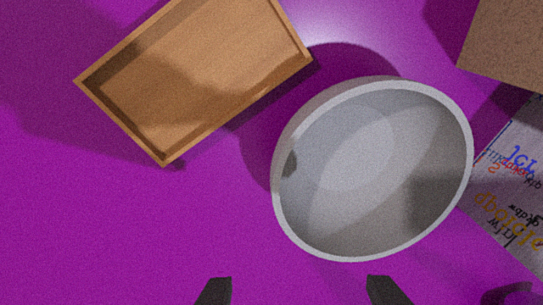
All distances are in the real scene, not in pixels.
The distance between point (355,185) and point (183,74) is 0.14 metres.
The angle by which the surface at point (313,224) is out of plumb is 22°.
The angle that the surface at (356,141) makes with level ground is 0°.
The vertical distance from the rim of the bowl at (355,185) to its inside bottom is 0.04 metres.
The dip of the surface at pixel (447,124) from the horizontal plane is 82°.
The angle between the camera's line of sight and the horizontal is 63°.
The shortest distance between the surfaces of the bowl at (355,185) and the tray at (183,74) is 0.02 metres.
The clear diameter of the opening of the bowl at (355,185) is 0.11 metres.
